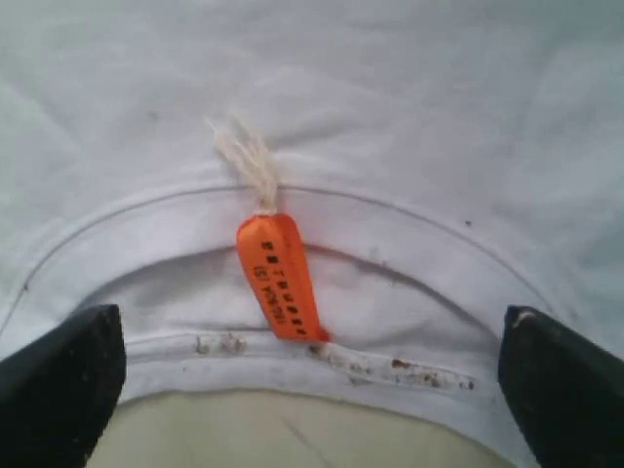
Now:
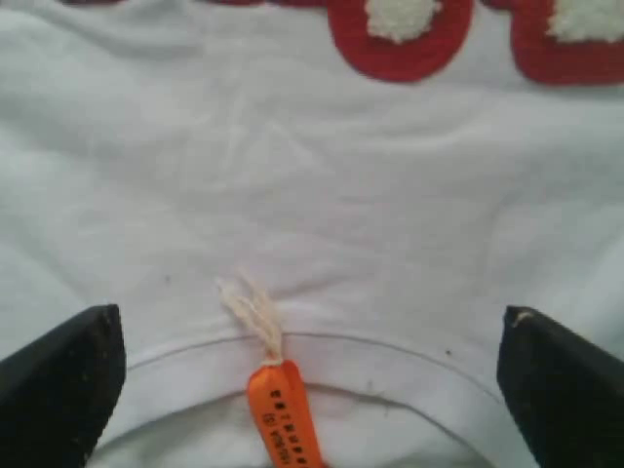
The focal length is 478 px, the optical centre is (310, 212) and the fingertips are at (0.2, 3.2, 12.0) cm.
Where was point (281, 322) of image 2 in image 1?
[277, 172]
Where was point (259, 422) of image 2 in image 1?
[250, 276]
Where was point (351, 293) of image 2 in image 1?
[360, 146]
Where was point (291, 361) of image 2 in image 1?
[288, 216]
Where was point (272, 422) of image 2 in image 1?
[264, 277]
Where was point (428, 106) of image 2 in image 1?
out of view
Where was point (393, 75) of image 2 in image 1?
out of view
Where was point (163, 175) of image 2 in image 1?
out of view
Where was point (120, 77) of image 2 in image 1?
out of view
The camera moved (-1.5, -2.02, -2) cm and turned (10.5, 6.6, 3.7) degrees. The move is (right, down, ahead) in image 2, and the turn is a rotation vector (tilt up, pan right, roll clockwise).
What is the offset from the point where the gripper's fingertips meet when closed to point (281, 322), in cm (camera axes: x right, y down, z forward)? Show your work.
Match in image 1: (277, 172)
Lens distortion: small
Without the rotation = (277, 172) rotated by (-10.5, -6.6, -3.7) degrees = (221, 264)
Parallax in x = 221 - 281 = -60 px
Pixels from centre = 221 - 310 = -89 px
Depth = (focal length * move right - pixels from centre * move ahead) / parallax = (478 * (-1.5) - (-89) * (-2)) / (-60) = (-717 - 178) / (-60) = -895 / (-60) = 14.9 cm
Right of the camera = (x - centre x) * depth / focal length = (281 - 310) * 14.9 / 478 = -0.9 cm
Down from the camera = (y - centre y) * depth / focal length = (322 - 212) * 14.9 / 478 = 3.4 cm
From the fingertips = (right, down, depth) - fingertips = (-0.9, 3.4, 14.9) - (0.2, 3.2, 12.0) = (-1.1, 0.2, 2.9) cm
Would closing now pinch that exact spot? no
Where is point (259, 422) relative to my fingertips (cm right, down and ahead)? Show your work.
Match in image 1: (250, 276)
Lens distortion: small
Without the rotation = (250, 276) rotated by (-10.5, -6.6, -3.7) degrees = (196, 377)
Parallax in x = 196 - 259 = -63 px
Pixels from centre = 196 - 310 = -114 px
Depth = (focal length * move right - pixels from centre * move ahead) / parallax = (478 * (-1.5) - (-114) * (-2)) / (-63) = (-717 - 228) / (-63) = -945 / (-63) = 15.0 cm
Right of the camera = (x - centre x) * depth / focal length = (259 - 310) * 15.0 / 478 = -1.6 cm
Down from the camera = (y - centre y) * depth / focal length = (422 - 212) * 15.0 / 478 = 6.6 cm
From the fingertips = (right, down, depth) - fingertips = (-1.6, 6.6, 15.0) - (0.2, 3.2, 12.0) = (-1.8, 3.4, 3.0) cm
Would closing now pinch that exact spot? no
